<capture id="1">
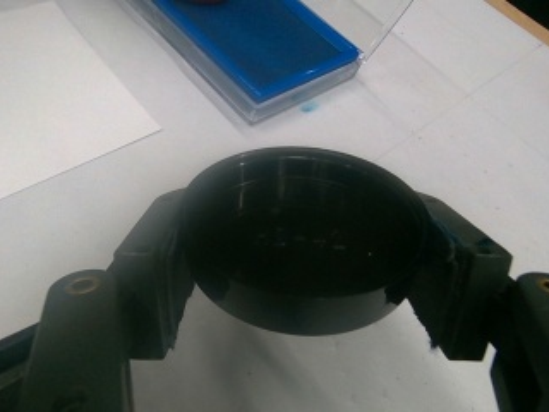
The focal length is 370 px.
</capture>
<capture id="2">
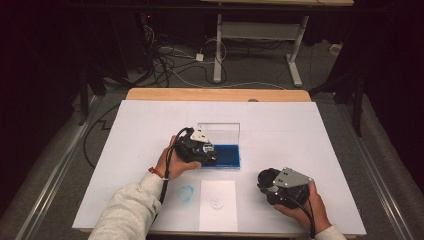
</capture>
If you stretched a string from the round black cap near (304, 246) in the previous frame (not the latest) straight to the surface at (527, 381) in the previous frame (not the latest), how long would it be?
Around 2.3 in.

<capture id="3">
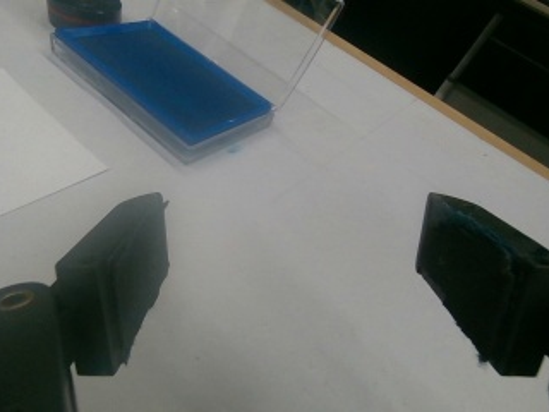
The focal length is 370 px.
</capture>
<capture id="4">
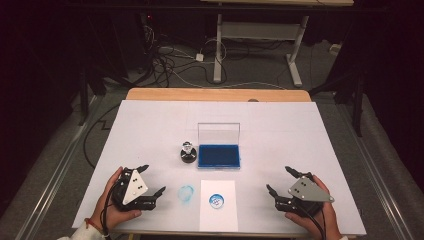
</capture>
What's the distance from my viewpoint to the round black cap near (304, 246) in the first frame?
Around 4.2 in.

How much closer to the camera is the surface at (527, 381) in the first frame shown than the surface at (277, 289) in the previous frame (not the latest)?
4.6 in.

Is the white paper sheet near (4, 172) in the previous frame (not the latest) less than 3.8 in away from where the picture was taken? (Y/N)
N.

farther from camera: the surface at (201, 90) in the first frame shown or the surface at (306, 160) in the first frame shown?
The surface at (201, 90) in the first frame shown.

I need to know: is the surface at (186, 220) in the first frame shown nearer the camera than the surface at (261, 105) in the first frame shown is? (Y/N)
Y.

